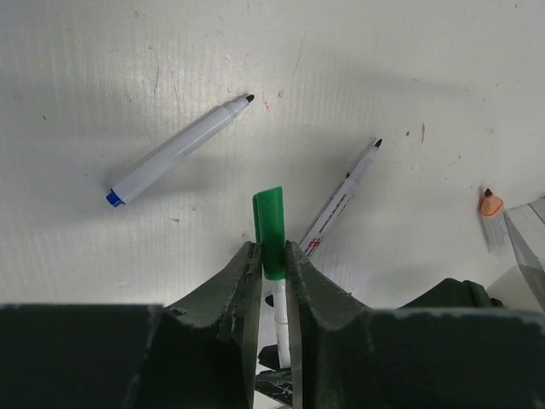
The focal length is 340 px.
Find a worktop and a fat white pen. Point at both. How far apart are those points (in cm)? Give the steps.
Worktop: pixel (102, 68), depth: about 14.0 cm
Fat white pen: pixel (170, 155), depth: about 16.1 cm
Gap across the image: about 4.1 cm
Depth gap = 16.1 - 14.0 = 2.1 cm
Straight-line distance = sqrt(gap across the image^2 + depth gap^2) = sqrt(4.1^2 + 2.1^2) = 4.6 cm
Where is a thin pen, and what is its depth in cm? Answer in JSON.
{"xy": [345, 197], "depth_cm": 22.3}
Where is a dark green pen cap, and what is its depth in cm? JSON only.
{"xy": [268, 229], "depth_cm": 13.2}
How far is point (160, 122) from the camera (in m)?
0.159
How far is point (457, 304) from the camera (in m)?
0.157
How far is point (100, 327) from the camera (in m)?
0.032
